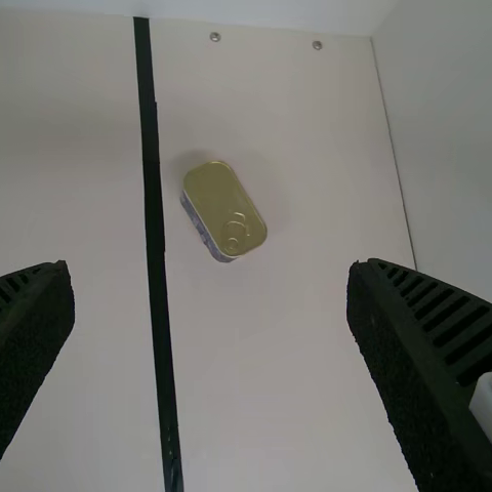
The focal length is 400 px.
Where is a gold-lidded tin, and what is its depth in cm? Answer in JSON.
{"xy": [221, 210], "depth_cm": 40.2}
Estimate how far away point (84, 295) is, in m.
0.40
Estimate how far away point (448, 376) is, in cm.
7.0
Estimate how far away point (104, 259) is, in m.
0.41
